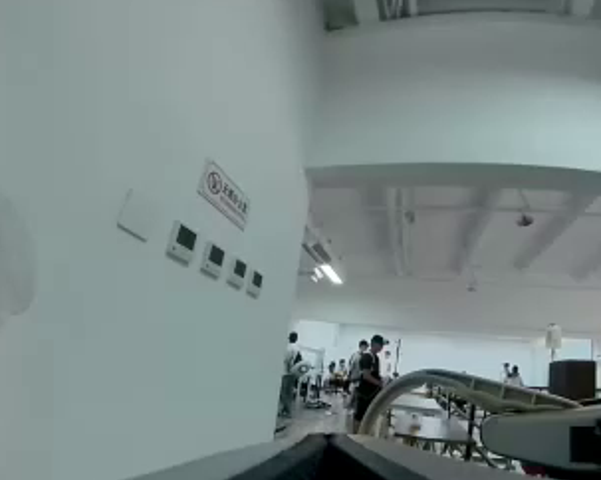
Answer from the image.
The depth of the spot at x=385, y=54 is 1778 millimeters.
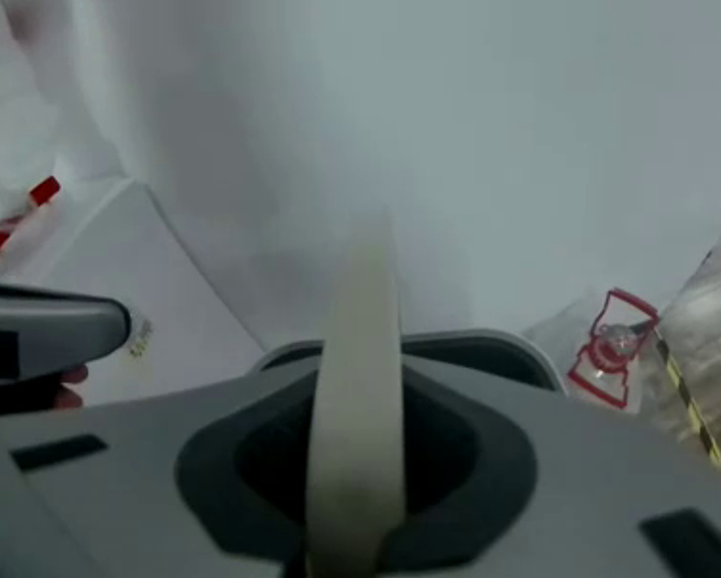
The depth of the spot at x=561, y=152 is 299 millimeters.
